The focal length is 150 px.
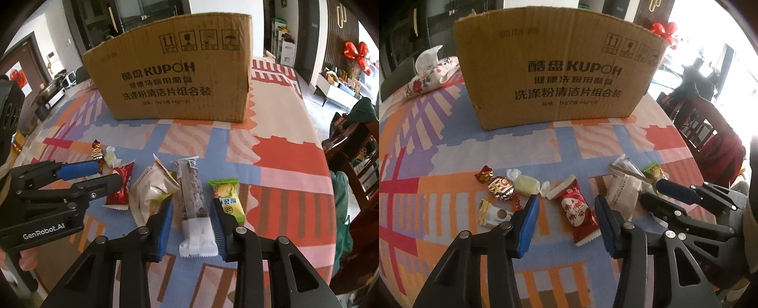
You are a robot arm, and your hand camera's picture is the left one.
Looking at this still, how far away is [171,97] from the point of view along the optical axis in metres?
0.182

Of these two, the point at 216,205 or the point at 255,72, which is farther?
the point at 255,72

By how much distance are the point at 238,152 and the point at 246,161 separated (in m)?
0.016

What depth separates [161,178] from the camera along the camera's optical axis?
124 millimetres

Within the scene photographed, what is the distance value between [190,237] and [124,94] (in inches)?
8.26

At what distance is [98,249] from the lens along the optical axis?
0.179ft

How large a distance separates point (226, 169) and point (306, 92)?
2.415m

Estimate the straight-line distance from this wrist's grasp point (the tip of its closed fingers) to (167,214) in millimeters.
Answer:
38

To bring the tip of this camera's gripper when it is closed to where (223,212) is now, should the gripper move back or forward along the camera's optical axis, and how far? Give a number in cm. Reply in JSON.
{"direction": "back", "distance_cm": 3.3}

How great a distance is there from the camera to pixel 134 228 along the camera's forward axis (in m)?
0.134

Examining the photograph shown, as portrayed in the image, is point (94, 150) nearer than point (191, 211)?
No

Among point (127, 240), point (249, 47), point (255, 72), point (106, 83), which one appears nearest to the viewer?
point (127, 240)

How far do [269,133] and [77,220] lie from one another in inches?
8.93

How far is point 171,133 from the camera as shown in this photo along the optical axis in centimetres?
20.5

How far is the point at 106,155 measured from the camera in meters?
0.186

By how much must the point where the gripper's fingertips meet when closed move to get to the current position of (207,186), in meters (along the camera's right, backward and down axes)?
(0.015, -0.022, -0.012)

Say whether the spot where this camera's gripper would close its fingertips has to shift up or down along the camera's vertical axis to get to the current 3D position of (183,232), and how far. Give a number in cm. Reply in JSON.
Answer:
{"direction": "down", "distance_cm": 2.4}

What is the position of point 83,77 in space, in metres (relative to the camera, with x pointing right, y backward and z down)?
(-0.801, -0.715, -0.634)

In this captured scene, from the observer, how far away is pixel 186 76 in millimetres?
150

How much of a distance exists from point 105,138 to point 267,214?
0.877 feet

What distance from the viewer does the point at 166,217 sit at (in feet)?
0.300

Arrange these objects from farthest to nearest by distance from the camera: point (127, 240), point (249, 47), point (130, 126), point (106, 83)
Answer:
1. point (130, 126)
2. point (106, 83)
3. point (249, 47)
4. point (127, 240)

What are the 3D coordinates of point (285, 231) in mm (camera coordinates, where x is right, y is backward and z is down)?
(92, -110, 66)

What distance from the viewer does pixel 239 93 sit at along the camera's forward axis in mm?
154

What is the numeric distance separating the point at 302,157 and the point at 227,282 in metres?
0.170

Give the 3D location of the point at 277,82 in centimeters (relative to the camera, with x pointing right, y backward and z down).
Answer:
(20.8, -26.8, -19.5)
